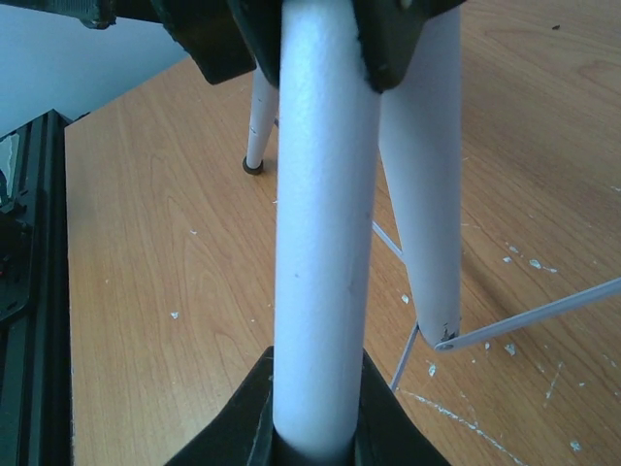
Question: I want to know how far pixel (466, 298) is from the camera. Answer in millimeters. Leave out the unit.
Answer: 243

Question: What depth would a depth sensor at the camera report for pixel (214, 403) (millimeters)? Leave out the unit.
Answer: 256

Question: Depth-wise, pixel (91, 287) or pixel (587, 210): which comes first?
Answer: pixel (587, 210)

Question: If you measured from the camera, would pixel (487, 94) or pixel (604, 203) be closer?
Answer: pixel (604, 203)

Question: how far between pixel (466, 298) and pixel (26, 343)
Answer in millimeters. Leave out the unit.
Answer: 370

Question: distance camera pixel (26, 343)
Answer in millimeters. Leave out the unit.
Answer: 335

